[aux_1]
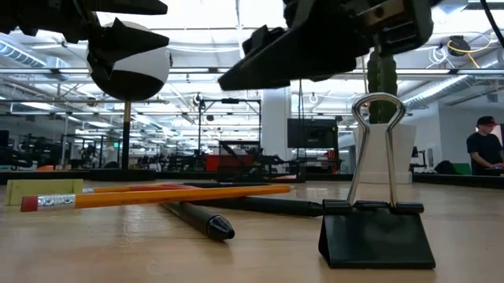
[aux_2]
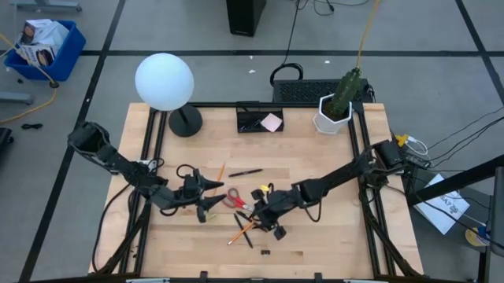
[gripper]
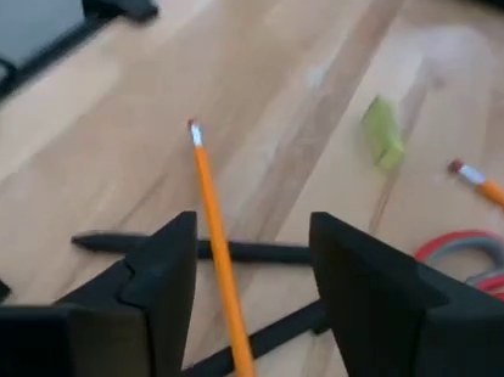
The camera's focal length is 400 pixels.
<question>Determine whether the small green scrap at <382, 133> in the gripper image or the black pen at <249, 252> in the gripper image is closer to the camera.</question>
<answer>the black pen</answer>
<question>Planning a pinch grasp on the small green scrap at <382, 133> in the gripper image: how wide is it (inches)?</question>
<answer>0.9 inches</answer>
